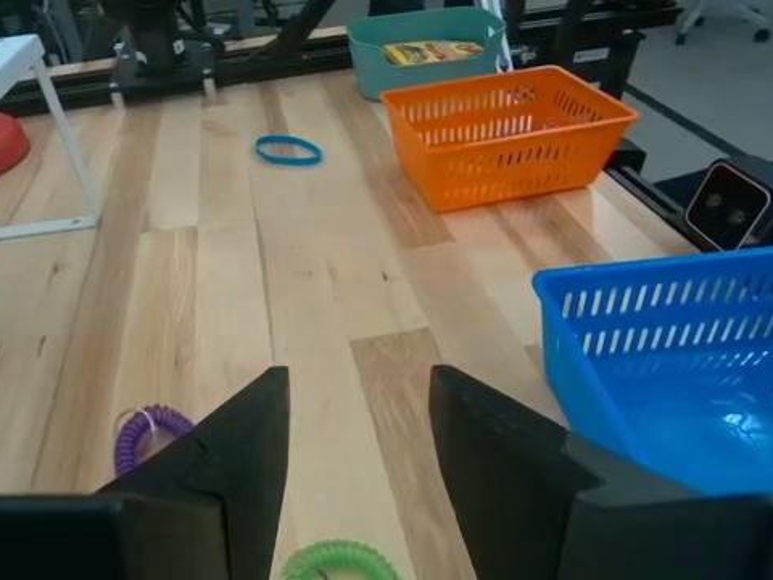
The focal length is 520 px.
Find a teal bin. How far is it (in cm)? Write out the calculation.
Position in the image: (366, 60)
Edge pixels: (353, 61), (504, 36)
Size in pixels = √((504 − 353)² + (61 − 36)²) = 153 px
Real size ≈ 15.5 cm
Distance = focal length × real size / size in pixels = 520 × 15.5 / 153 = 52.7 cm
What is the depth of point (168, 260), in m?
0.37
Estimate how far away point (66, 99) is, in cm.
60.3
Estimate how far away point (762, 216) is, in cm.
28.3
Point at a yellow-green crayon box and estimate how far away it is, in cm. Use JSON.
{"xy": [432, 52], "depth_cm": 55.4}
